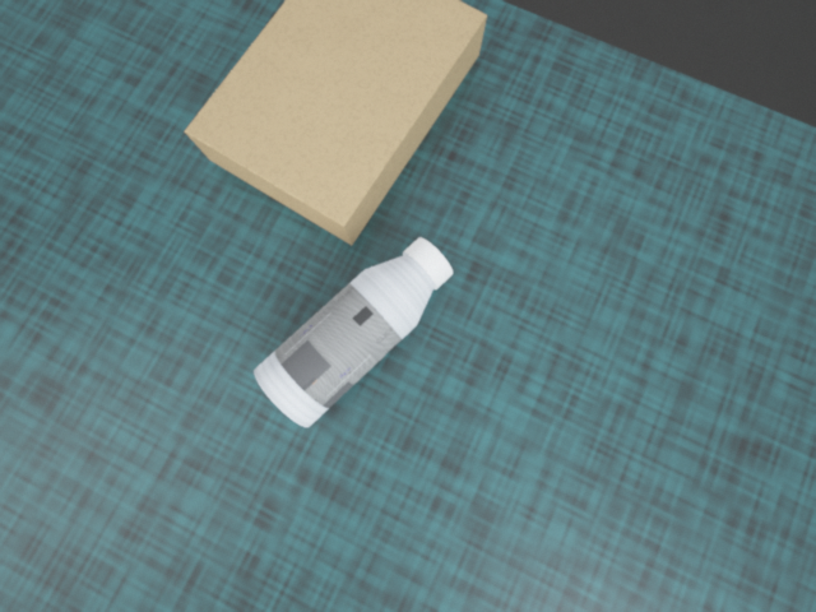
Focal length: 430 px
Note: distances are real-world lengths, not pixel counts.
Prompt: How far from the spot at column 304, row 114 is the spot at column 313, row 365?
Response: approximately 0.155 m

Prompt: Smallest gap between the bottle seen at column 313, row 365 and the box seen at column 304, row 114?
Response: approximately 0.026 m

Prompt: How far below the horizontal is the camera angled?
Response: approximately 80 deg

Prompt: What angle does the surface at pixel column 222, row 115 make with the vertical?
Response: approximately 90 deg

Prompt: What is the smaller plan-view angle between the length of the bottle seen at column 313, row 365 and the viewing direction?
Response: approximately 49 deg

